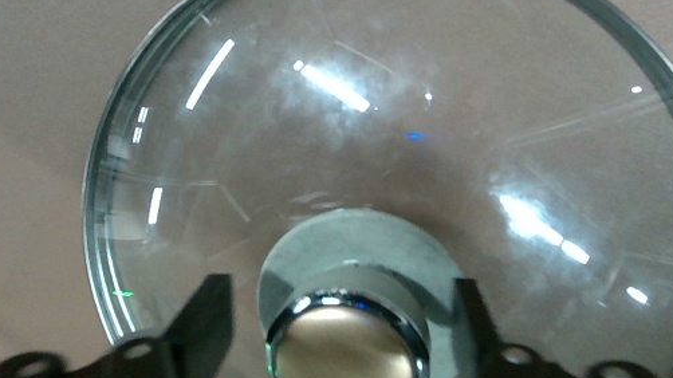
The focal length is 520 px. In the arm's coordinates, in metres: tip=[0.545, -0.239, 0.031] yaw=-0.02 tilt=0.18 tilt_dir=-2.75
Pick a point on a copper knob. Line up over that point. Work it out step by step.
Copper knob: pixel (349, 357)
Spot straight below the gripper: (341, 317)
Error right in the picture ≈ 0.008 m
Error up in the picture ≈ 0.004 m
Picture right, in the arm's axes = (cos(yaw), sin(yaw)) = (cos(-0.02), sin(-0.02)) = (1.000, -0.020)
Picture up, in the arm's axes = (-sin(yaw), cos(yaw)) = (0.020, 1.000)
Move = error right · picture right + error up · picture up = 0.008 · (1.000, -0.020) + 0.004 · (0.020, 1.000) = (0.008, 0.004) m
Target = tip + move = (0.545, -0.239) + (0.008, 0.004) = (0.553, -0.235) m
Distance to move = √(0.008² + 0.004²) = 0.009 m
Lined up to begin with (within 0.02 m)? 0.009 < 0.02, so yes
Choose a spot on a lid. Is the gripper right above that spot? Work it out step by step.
Lid: pixel (410, 102)
Spot straight below the gripper: (341, 317)
Error right in the picture ≈ 0.019 m
Error up in the picture ≈ 0.064 m
Picture right, in the arm's axes = (cos(yaw), sin(yaw)) = (cos(-0.02), sin(-0.02)) = (1.000, -0.020)
Picture up, in the arm's axes = (-sin(yaw), cos(yaw)) = (0.020, 1.000)
Move = error right · picture right + error up · picture up = 0.019 · (1.000, -0.020) + 0.064 · (0.020, 1.000) = (0.020, 0.064) m
Target = tip + move = (0.545, -0.239) + (0.020, 0.064) = (0.565, -0.175) m
Distance to move = √(0.020² + 0.064²) = 0.067 m
Lined up (within 0.02 m)? 0.067 ≥ 0.02, so no
